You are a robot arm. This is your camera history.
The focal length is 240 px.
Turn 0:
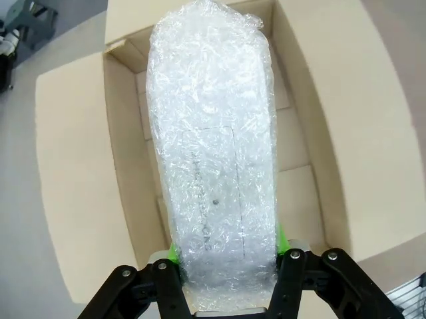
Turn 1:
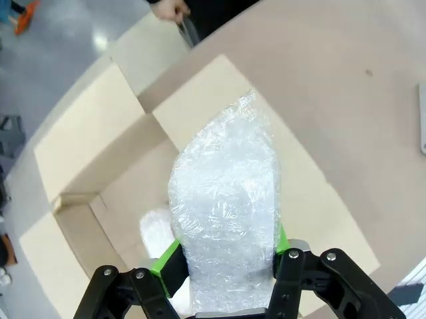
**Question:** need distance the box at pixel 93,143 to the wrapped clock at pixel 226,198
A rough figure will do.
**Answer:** 287 mm.

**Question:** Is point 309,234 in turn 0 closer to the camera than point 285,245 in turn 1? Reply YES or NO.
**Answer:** NO.

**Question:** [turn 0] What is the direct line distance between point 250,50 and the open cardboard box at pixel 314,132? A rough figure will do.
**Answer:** 238 mm.

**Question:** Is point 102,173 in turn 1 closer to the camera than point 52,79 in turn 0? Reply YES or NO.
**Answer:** NO.

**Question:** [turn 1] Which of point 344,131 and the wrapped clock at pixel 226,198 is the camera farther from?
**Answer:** Point 344,131.

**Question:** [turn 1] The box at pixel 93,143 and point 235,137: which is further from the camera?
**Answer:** The box at pixel 93,143.

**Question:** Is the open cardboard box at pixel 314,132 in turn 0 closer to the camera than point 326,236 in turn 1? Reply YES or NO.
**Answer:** NO.

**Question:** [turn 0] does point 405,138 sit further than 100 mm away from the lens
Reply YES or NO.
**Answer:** YES.

